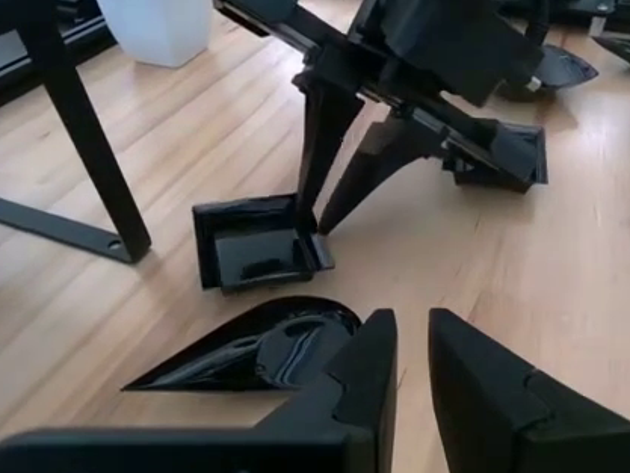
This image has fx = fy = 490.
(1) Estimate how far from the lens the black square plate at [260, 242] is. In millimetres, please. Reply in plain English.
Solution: Relative to the camera, the black square plate at [260, 242] sits at a depth of 256 millimetres.
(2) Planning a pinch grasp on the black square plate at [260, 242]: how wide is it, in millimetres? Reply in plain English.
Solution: The true width of the black square plate at [260, 242] is 61 millimetres.
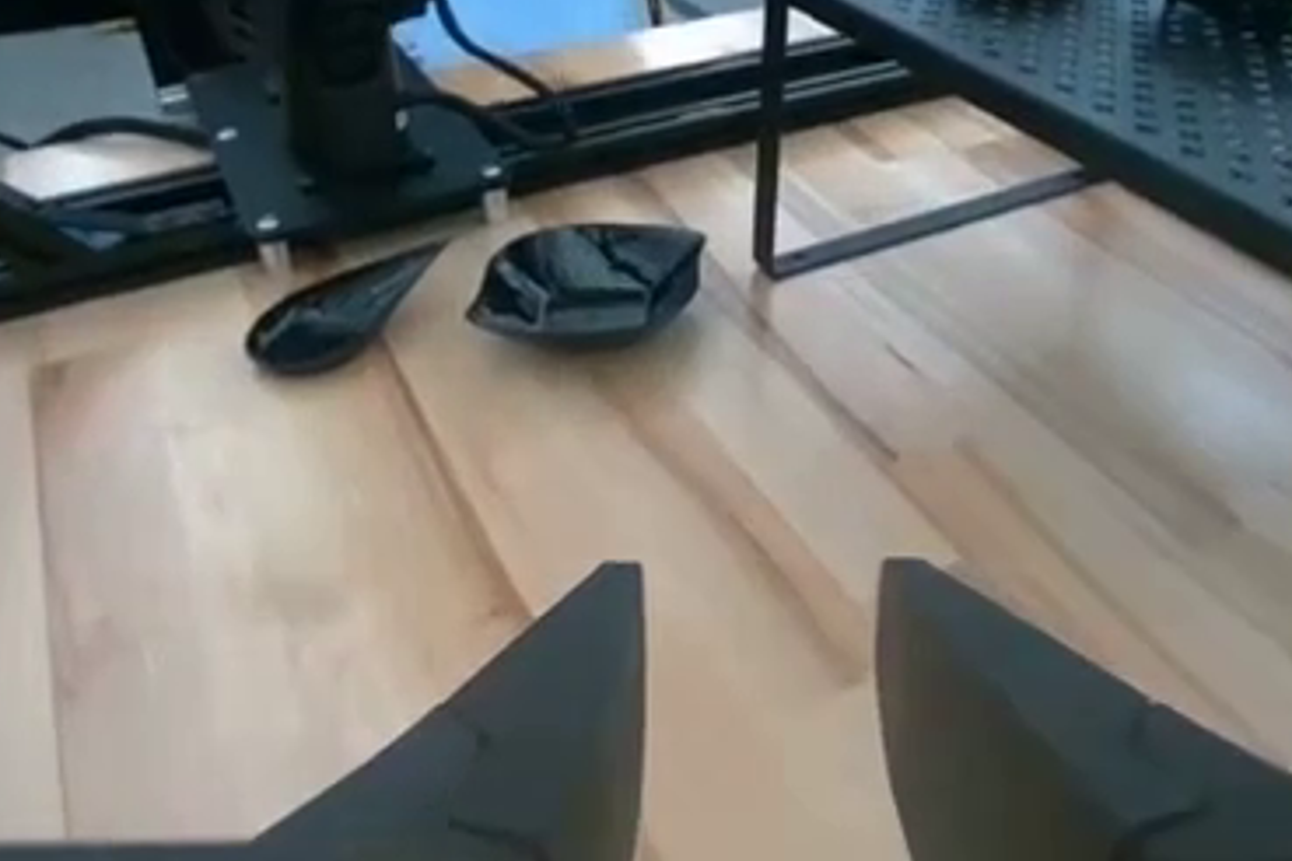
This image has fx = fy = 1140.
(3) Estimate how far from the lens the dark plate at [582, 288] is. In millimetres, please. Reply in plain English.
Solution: Relative to the camera, the dark plate at [582, 288] sits at a depth of 459 millimetres.
